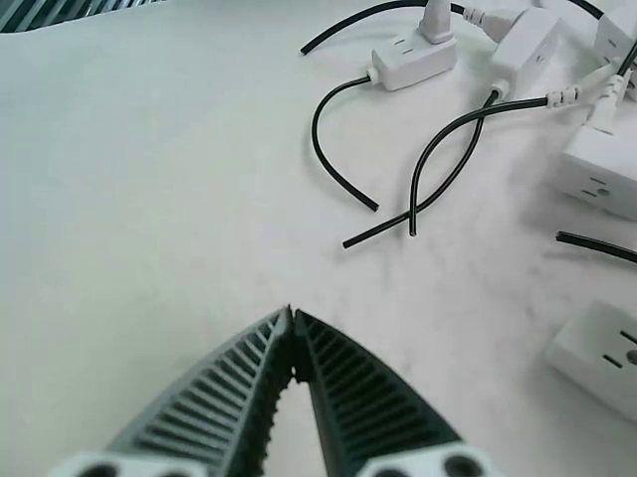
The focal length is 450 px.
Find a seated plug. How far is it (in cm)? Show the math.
Location: (436, 21)
Opposite edges: (419, 23), (450, 21)
Size in the image = √((450 - 419)² + (23 - 21)²) = 31 px
Real size ≈ 1.9 cm
Distance = focal length · real size / size in the image = 450 · 1.9 / 31 = 27.6 cm
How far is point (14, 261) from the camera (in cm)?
29.6
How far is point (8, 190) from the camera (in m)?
0.34
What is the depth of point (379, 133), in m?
0.28
